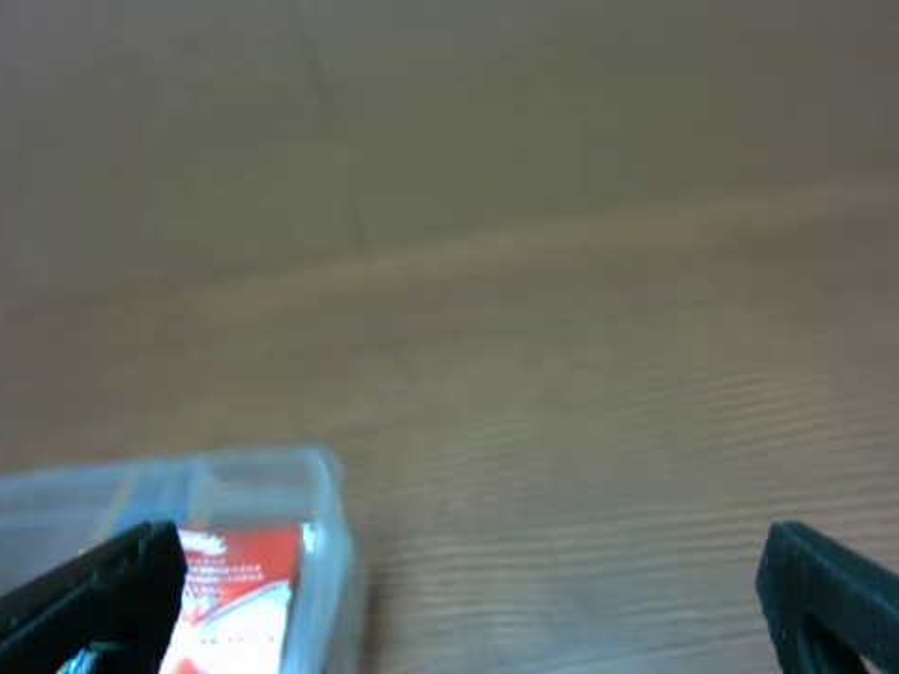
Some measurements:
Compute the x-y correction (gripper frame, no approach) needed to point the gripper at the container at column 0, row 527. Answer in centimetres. Move 29.3 cm left and 19.7 cm down.
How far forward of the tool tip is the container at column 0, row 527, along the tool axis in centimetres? The container at column 0, row 527 is 22.1 cm ahead.
